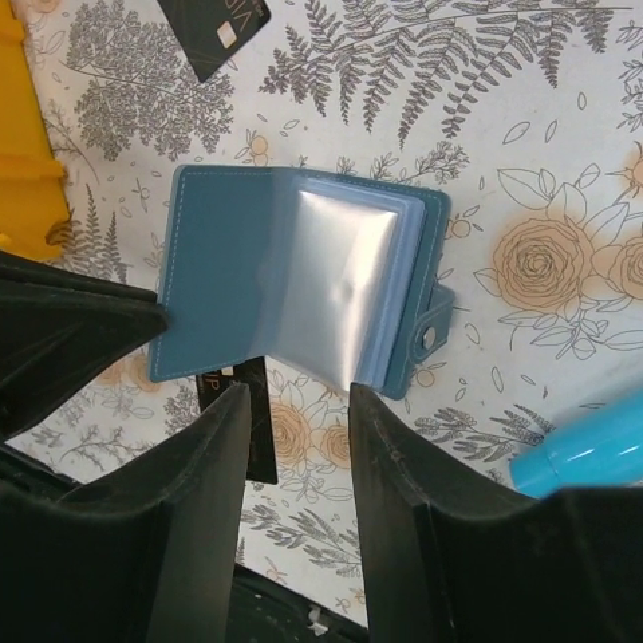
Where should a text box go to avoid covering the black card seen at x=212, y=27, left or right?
Right.

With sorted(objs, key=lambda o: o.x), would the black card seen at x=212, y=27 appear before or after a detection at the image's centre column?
Before.

